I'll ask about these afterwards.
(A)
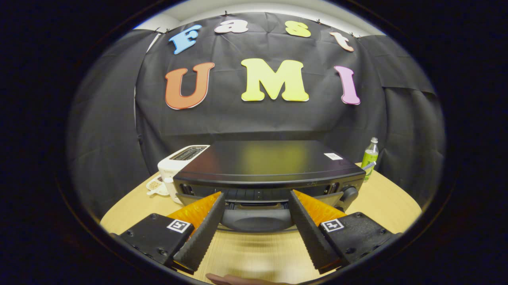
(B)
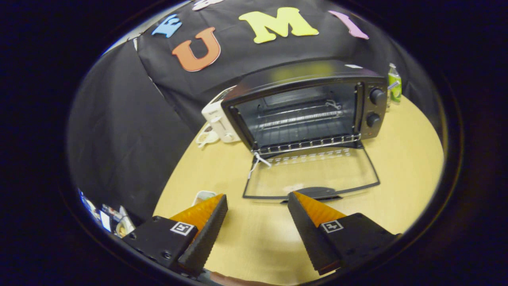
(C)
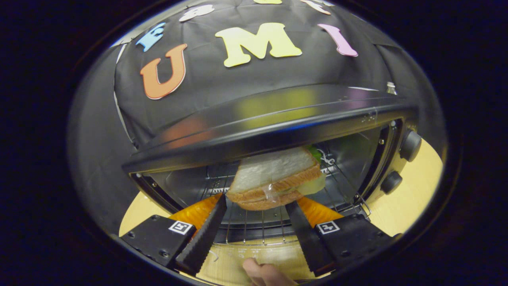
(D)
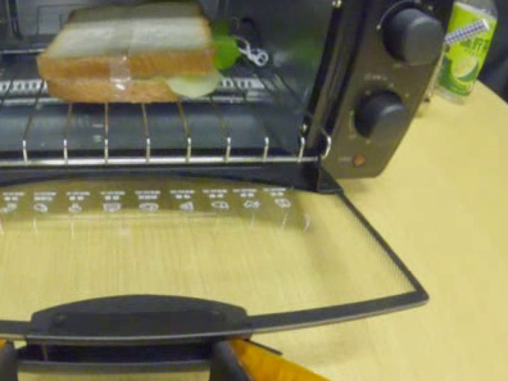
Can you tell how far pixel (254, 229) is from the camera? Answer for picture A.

Approximately 12.3 centimetres.

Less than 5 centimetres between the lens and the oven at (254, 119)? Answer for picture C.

No.

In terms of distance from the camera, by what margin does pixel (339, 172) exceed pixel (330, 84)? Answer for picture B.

Approximately 6.2 centimetres.

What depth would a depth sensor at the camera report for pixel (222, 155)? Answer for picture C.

Approximately 6.5 centimetres.

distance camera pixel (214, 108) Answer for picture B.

Approximately 33.2 centimetres.

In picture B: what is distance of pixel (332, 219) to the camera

Approximately 7.6 centimetres.

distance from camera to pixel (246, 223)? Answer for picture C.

Approximately 16.5 centimetres.

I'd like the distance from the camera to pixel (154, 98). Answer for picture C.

Approximately 43.5 centimetres.

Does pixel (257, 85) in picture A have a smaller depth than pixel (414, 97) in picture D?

No.

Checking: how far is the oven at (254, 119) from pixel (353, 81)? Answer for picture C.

Approximately 69.7 centimetres.

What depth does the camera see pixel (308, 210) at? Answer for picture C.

Approximately 9.9 centimetres.

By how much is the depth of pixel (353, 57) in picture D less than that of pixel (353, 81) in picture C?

18.9 centimetres.

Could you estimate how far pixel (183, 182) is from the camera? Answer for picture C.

Approximately 15.3 centimetres.

